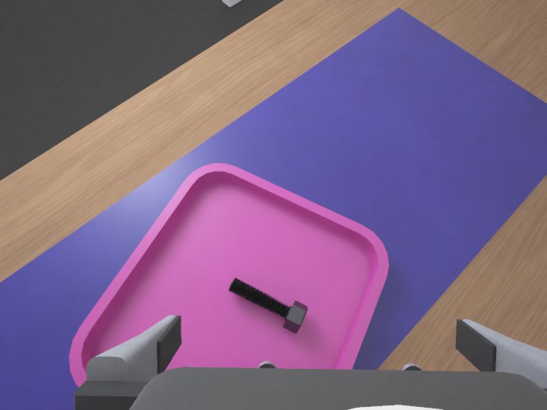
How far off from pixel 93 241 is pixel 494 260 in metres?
0.334

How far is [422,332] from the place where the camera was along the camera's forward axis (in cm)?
27.1

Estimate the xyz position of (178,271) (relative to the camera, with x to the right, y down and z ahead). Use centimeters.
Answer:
(-7.6, 5.3, 28.3)

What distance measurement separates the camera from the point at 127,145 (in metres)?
0.337

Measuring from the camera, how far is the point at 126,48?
155.0 centimetres

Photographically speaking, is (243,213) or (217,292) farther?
(243,213)

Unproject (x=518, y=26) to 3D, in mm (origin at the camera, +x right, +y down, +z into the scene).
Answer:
(291, -211, 422)

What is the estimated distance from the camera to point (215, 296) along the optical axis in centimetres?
27.5

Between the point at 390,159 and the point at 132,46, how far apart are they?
1.561 meters

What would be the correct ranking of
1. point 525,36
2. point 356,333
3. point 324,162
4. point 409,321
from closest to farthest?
1. point 356,333
2. point 409,321
3. point 324,162
4. point 525,36

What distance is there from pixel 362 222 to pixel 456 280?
0.087 m

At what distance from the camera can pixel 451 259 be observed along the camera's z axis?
0.971ft

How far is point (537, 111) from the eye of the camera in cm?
36.6

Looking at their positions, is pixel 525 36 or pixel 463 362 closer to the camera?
pixel 463 362

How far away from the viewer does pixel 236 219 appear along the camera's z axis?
30.3 cm

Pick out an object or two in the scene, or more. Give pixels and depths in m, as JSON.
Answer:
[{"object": "tray", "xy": [252, 249], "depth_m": 0.292}, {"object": "bolt", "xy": [271, 304], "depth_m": 0.260}]

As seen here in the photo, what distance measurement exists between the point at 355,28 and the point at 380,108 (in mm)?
119

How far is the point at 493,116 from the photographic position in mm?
362
